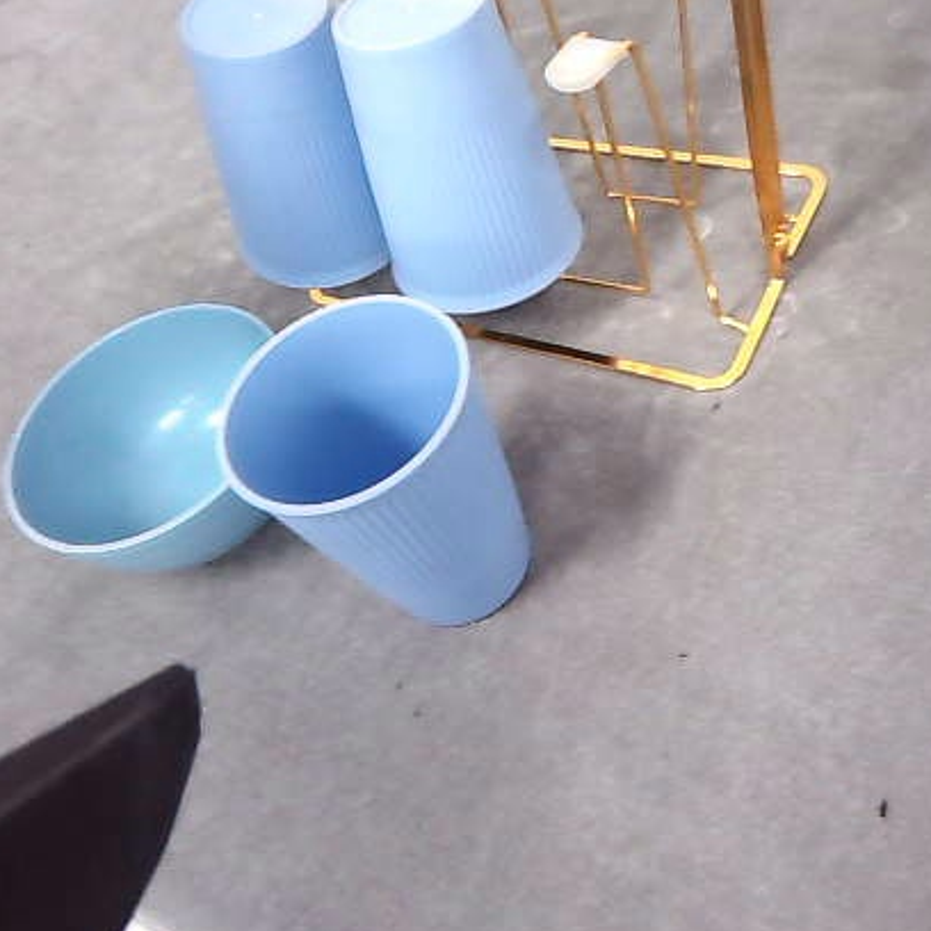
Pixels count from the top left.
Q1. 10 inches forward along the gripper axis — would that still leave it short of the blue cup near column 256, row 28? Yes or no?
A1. Yes.

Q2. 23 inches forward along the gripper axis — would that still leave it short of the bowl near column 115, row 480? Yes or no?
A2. No.

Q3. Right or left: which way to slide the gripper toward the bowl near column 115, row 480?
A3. Left.

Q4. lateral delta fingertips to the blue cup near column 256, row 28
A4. 4.7 inches left.

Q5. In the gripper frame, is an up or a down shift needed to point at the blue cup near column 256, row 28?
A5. Up.

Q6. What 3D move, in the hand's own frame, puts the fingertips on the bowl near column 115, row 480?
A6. 7.8 inches left, then 4.0 inches down, then 12.0 inches forward.

